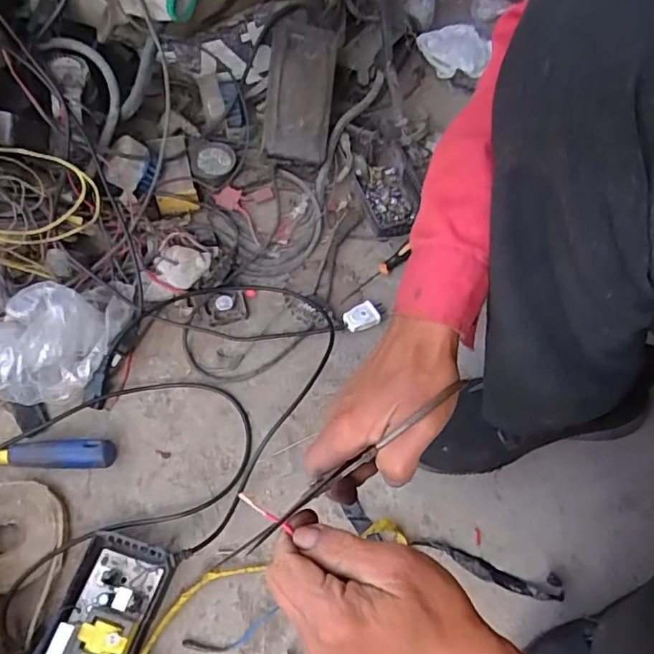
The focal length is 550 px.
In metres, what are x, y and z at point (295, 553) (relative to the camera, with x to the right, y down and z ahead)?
(-0.018, 0.126, 0.300)

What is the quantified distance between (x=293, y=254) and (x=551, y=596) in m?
0.514

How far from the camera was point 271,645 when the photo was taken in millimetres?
525

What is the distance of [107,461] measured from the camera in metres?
0.600

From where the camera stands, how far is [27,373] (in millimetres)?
602

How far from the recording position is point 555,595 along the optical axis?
0.537 metres

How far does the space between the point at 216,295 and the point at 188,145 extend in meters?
0.241

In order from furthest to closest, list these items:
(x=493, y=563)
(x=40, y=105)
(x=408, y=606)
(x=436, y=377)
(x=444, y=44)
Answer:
(x=444, y=44)
(x=40, y=105)
(x=493, y=563)
(x=436, y=377)
(x=408, y=606)

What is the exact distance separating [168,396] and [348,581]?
424 millimetres

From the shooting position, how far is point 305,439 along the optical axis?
637 mm

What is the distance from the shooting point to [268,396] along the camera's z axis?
66.2 cm

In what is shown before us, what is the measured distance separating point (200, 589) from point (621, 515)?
457mm

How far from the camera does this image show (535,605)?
1.760 feet

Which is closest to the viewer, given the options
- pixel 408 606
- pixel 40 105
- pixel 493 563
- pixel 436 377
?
pixel 408 606

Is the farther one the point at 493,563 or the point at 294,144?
the point at 294,144

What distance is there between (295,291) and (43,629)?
461 mm

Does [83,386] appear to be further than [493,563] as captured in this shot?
Yes

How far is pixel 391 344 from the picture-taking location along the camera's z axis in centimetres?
37.3

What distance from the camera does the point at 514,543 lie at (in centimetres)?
56.8

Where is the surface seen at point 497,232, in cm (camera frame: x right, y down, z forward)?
(10.2, -5.6, 33.0)

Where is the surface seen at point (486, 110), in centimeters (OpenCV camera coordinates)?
(10.7, -14.4, 37.6)

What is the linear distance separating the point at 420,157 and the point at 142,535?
0.633 meters

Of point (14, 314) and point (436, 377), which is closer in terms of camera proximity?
point (436, 377)
